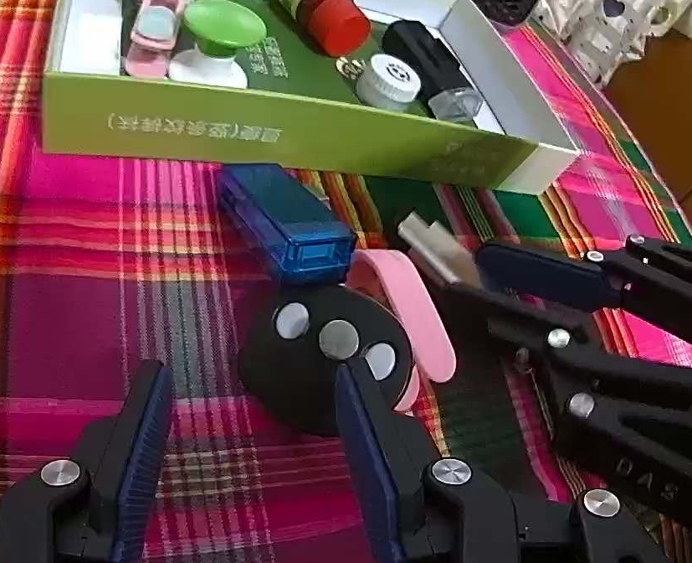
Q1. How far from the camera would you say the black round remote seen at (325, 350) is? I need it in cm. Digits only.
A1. 13.1

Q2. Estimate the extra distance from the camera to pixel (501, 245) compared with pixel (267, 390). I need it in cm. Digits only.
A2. 5.8

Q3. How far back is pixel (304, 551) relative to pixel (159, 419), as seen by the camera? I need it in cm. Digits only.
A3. 2.4

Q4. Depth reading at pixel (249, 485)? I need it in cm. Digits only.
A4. 12.6

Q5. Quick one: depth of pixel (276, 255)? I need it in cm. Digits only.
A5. 13.3

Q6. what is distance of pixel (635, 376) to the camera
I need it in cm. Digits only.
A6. 13.1

